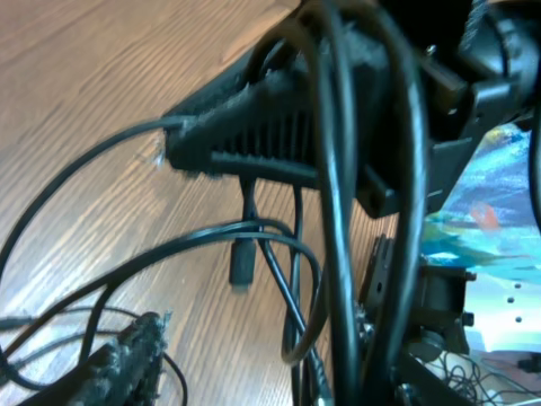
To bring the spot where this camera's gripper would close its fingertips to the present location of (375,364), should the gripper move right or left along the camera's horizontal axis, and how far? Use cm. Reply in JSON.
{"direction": "right", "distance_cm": 2.4}

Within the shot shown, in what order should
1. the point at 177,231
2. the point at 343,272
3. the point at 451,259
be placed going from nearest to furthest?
1. the point at 343,272
2. the point at 177,231
3. the point at 451,259

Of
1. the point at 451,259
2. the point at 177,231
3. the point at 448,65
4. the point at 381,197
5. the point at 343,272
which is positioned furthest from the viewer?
the point at 451,259

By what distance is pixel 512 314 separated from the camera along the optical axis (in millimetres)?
335

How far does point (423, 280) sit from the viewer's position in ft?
1.27

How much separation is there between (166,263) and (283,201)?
0.641ft

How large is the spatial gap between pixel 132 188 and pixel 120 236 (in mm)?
66

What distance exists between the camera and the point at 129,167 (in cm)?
47.3

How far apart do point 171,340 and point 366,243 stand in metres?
0.32

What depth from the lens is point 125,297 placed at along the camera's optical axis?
402mm

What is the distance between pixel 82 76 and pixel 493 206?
39.13 inches

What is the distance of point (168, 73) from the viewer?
0.57m

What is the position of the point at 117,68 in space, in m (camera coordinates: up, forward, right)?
(0.201, 0.536, -0.228)

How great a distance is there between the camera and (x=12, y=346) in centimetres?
33.1

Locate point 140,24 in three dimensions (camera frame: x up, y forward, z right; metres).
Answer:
(0.294, 0.593, -0.214)

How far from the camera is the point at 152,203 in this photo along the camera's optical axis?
0.46 meters

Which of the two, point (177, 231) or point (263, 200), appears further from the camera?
point (263, 200)

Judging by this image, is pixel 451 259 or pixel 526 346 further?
pixel 451 259

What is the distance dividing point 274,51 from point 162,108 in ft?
1.44

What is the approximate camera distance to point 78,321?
0.37 metres

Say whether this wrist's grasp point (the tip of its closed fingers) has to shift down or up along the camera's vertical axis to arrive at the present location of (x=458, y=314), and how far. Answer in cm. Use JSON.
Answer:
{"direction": "down", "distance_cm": 7.2}

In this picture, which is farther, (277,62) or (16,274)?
(16,274)

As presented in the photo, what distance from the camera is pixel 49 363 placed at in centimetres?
34.8

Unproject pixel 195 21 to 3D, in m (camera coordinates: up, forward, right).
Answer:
(0.323, 0.647, -0.134)

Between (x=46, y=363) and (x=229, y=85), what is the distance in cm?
35.4

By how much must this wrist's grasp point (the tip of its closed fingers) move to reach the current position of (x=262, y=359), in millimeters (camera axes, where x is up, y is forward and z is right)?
(-151, 337, -7)

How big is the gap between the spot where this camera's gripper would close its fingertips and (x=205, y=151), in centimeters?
6.8
